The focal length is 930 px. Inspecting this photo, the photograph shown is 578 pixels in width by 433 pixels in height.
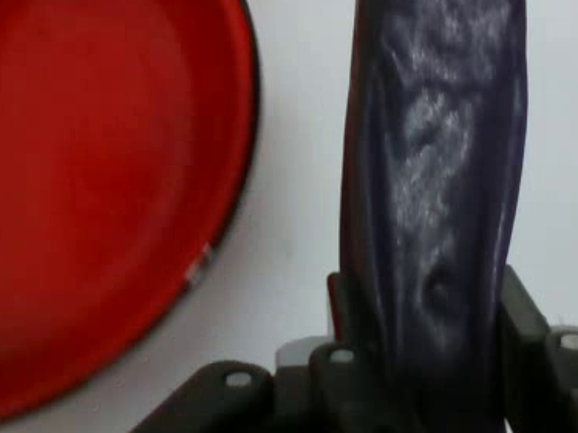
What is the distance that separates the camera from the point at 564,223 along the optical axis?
35.2 cm

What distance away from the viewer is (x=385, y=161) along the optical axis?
6.75 inches

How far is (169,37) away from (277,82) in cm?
4.7

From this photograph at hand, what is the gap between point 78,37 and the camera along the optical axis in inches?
14.73

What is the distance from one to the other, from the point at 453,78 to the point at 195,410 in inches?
3.05

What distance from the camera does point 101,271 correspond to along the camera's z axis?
348mm

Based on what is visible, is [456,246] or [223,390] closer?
[223,390]

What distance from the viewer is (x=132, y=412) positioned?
33.4 cm

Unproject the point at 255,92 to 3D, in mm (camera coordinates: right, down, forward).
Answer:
(-12, -44, 332)

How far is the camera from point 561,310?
0.34 metres

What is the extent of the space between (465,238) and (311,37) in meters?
0.22

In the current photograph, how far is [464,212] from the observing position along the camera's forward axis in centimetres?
17.0

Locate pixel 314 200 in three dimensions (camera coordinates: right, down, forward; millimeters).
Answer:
(10, -6, 356)

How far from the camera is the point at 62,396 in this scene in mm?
310

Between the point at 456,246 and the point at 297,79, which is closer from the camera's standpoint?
the point at 456,246

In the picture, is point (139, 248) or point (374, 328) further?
point (139, 248)

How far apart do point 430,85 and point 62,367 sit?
193 mm

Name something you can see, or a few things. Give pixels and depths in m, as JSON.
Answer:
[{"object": "eggplant", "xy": [436, 139], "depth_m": 0.170}]
